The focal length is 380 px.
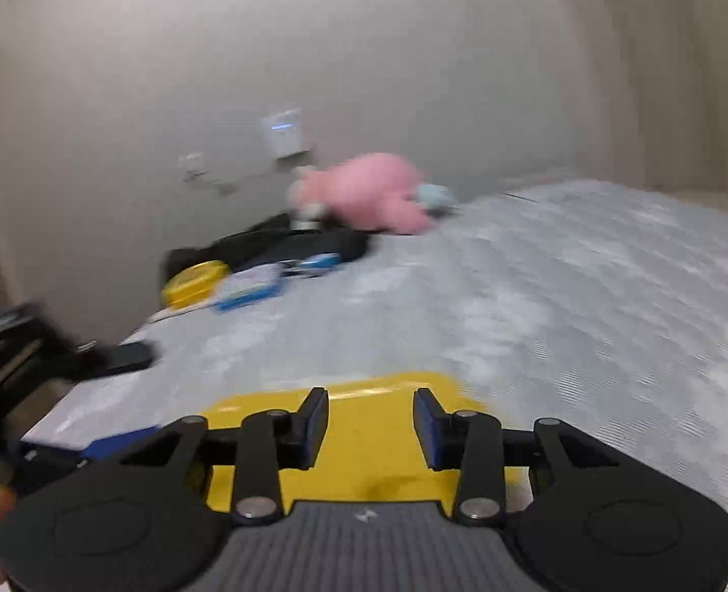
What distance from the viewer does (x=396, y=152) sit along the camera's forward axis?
4.083 ft

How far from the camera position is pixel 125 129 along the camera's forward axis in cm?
124.3

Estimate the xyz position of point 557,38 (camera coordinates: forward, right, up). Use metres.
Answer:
(1.024, 0.704, 0.952)

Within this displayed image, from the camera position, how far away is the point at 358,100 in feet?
3.909

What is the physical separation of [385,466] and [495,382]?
171mm

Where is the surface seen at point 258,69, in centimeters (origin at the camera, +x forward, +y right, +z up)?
(116.2, -37.9, 81.9)

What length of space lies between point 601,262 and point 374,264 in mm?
444

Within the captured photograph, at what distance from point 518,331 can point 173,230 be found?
140.2 cm

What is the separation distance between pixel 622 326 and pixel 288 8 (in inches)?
55.72

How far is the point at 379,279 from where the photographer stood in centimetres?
68.7

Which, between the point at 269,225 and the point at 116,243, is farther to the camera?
the point at 116,243

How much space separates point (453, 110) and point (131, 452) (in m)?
1.344

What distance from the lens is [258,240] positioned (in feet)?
3.355

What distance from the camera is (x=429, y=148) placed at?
1.229 metres

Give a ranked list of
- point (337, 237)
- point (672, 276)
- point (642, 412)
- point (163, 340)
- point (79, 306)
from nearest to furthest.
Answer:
point (642, 412) < point (672, 276) < point (163, 340) < point (337, 237) < point (79, 306)

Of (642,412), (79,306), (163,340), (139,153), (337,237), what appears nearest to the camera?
(642,412)

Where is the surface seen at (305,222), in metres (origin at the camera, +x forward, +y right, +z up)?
(1.101, -0.171, 0.216)

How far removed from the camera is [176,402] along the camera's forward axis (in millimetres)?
435

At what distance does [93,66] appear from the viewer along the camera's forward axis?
1.133 m

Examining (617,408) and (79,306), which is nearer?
(617,408)

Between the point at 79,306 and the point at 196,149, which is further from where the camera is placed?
the point at 79,306

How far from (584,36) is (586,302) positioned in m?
1.241

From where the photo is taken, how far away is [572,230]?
0.661m
